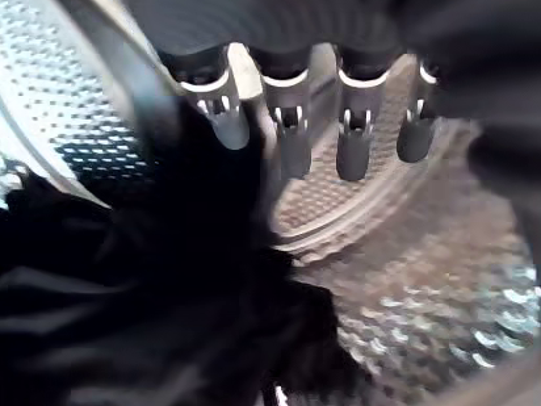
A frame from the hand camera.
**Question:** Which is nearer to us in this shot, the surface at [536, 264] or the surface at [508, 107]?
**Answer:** the surface at [508, 107]

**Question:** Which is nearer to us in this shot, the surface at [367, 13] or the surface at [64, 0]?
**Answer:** the surface at [367, 13]

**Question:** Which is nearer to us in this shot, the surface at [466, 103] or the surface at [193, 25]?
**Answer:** the surface at [466, 103]

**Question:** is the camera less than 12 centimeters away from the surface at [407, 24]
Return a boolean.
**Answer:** true

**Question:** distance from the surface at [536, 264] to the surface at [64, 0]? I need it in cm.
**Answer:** 26.0 centimeters

